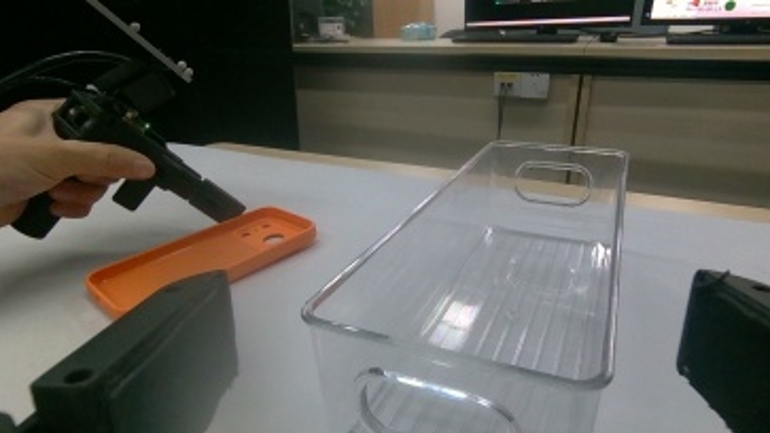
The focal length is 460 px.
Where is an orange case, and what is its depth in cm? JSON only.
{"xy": [236, 247], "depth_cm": 36.6}
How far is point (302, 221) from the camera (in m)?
0.39
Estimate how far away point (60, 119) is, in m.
0.30
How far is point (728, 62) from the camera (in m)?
0.92
